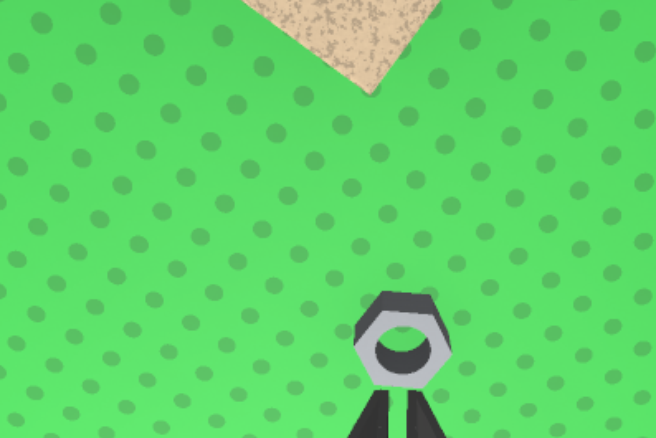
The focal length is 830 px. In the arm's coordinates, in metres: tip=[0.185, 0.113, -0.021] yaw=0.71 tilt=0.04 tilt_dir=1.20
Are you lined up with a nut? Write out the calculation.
Nut: pixel (408, 361)
Going straight down, the gripper lands at: (392, 287)
Offset right in the image ≈ 0.003 m
Offset up in the image ≈ -0.016 m
Image right, in the arm's axes = (cos(yaw), sin(yaw)) = (cos(0.71), sin(0.71)) = (0.758, 0.652)
Image up, in the arm's axes = (-sin(yaw), cos(yaw)) = (-0.652, 0.758)
Move = offset right · image right + offset up · image up = 0.003 · (0.758, 0.652) + (-0.016) · (-0.652, 0.758) = (0.013, -0.010) m
Goal = tip + move = (0.185, 0.113) + (0.013, -0.010) = (0.198, 0.103) m
Distance to move = √(0.013² + (-0.010)²) = 0.016 m
Lined up (within 0.02 m)? 0.016 < 0.02, so yes
